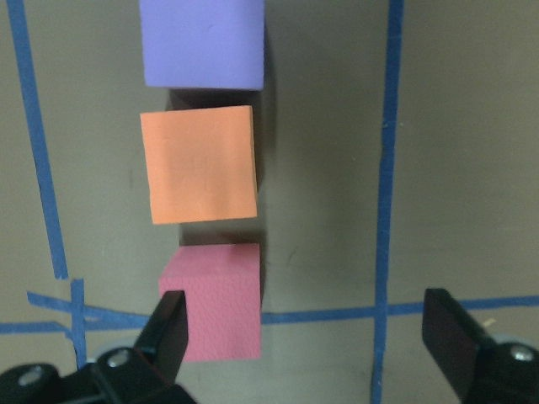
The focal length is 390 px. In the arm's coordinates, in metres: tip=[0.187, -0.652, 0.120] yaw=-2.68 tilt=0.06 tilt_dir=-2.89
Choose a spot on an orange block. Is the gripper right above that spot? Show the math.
Orange block: at (199, 151)
Going straight down, the gripper lands at: (285, 215)
Gap right in the image ≈ -0.049 m
Gap up in the image ≈ 0.054 m
Image right, in the arm's axes = (cos(yaw), sin(yaw)) = (cos(-2.68), sin(-2.68)) = (-0.895, -0.445)
Image up, in the arm's axes = (-sin(yaw), cos(yaw)) = (0.445, -0.895)
Move = gap right · image right + gap up · image up = -0.049 · (-0.895, -0.445) + 0.054 · (0.445, -0.895) = (0.068, -0.027) m
Target = tip + move = (0.187, -0.652) + (0.068, -0.027) = (0.255, -0.679) m
Distance to move = √(0.068² + (-0.027)²) = 0.073 m
Lined up (within 0.02 m)? 0.073 ≥ 0.02, so no
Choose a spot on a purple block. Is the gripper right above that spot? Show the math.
Purple block: at (200, 44)
Going straight down, the gripper lands at: (285, 215)
Gap right in the image ≈ -0.044 m
Gap up in the image ≈ 0.107 m
Image right, in the arm's axes = (cos(yaw), sin(yaw)) = (cos(-2.68), sin(-2.68)) = (-0.895, -0.445)
Image up, in the arm's axes = (-sin(yaw), cos(yaw)) = (0.445, -0.895)
Move = gap right · image right + gap up · image up = -0.044 · (-0.895, -0.445) + 0.107 · (0.445, -0.895) = (0.087, -0.076) m
Target = tip + move = (0.187, -0.652) + (0.087, -0.076) = (0.274, -0.728) m
Distance to move = √(0.087² + (-0.076)²) = 0.116 m
Lined up (within 0.02 m)? 0.116 ≥ 0.02, so no
